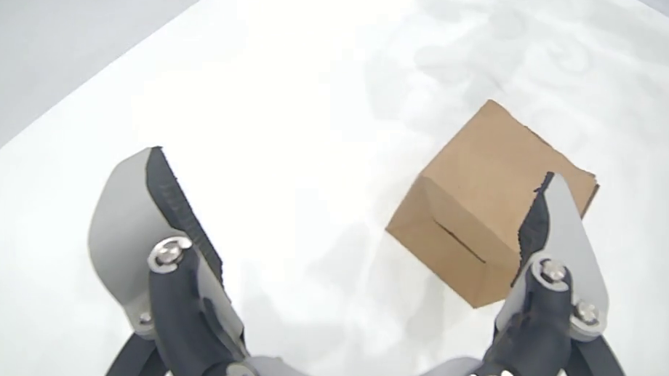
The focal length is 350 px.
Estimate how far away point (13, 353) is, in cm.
16.6
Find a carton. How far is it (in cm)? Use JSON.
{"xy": [497, 212], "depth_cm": 17.5}
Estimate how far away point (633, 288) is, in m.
0.261
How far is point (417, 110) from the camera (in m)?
0.311
